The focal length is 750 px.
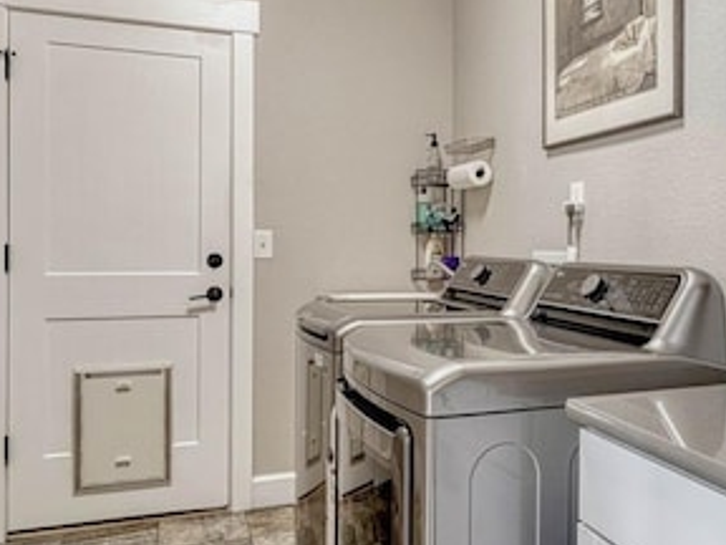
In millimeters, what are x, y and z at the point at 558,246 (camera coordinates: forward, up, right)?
(2349, 86, 636)

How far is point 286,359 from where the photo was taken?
3.35 metres

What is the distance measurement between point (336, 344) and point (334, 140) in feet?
5.62

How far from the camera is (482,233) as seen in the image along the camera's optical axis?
299 cm

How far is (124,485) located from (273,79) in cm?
174

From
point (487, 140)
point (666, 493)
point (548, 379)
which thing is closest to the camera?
point (666, 493)

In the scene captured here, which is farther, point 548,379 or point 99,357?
point 99,357

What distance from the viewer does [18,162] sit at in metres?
3.08

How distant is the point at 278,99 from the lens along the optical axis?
329 centimetres

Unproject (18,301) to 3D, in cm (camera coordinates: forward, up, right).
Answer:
(311, -10, -124)

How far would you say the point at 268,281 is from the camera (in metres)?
3.30

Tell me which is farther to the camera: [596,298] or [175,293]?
[175,293]

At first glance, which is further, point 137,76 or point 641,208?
point 137,76

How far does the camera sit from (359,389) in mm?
1614

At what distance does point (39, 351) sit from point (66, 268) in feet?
1.07

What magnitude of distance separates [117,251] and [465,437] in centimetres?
221

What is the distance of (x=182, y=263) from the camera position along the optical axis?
127 inches

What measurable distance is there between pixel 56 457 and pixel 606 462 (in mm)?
2597

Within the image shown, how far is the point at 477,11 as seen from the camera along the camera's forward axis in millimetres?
3113

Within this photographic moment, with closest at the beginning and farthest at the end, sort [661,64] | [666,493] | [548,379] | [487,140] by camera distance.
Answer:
[666,493] → [548,379] → [661,64] → [487,140]

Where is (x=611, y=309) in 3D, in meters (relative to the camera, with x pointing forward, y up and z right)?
(1.76, -0.09, 0.61)

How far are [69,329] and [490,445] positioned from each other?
89.1 inches

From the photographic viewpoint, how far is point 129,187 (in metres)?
3.17
